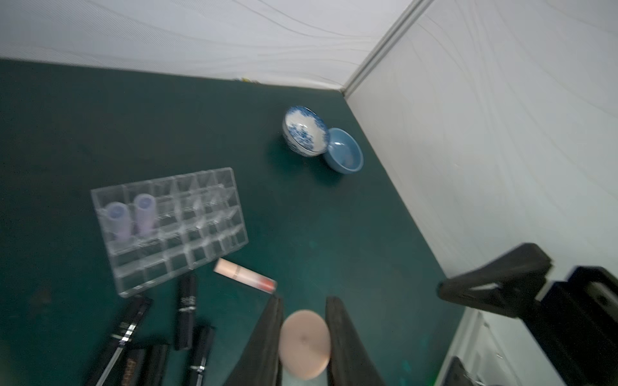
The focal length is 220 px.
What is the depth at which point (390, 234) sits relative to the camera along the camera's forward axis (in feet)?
1.81

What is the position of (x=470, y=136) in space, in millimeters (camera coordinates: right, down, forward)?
(408, -117, 534)

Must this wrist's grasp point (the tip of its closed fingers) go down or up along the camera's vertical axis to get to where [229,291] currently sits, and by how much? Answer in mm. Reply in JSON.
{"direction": "down", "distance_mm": 86}

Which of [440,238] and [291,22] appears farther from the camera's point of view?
[440,238]

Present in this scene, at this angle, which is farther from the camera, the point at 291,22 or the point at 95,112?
the point at 291,22

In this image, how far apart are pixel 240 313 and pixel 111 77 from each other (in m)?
0.39

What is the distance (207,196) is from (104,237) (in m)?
0.12

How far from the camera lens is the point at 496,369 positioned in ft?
1.79

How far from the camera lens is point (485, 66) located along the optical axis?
48.7 centimetres

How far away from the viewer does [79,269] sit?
0.23 meters

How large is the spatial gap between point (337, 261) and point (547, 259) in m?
0.29

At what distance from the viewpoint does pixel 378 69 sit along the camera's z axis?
64.7 centimetres

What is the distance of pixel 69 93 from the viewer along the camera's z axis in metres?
0.30

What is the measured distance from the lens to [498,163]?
1.670 ft

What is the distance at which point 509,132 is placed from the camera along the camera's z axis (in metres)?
0.48

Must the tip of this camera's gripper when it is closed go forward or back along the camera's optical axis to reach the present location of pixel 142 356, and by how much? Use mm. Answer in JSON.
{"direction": "forward", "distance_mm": 128}

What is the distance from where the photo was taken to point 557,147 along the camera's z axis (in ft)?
1.45

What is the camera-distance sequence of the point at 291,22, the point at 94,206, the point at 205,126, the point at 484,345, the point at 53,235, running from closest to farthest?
1. the point at 53,235
2. the point at 94,206
3. the point at 205,126
4. the point at 291,22
5. the point at 484,345

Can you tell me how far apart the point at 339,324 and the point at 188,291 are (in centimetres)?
26.2

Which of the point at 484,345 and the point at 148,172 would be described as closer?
the point at 148,172

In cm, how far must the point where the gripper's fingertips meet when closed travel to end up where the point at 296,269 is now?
28.9

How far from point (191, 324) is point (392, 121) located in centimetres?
65.8

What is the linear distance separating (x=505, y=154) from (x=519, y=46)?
0.21 metres

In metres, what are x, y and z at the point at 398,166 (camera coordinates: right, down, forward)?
(0.289, -0.061, 0.672)

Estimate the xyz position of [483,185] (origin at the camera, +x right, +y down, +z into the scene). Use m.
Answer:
(0.445, -0.004, 0.539)

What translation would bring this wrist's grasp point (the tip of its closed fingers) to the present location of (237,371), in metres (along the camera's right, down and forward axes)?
(-0.018, -0.004, -0.037)

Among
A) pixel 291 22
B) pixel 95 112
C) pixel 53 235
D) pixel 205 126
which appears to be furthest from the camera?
pixel 291 22
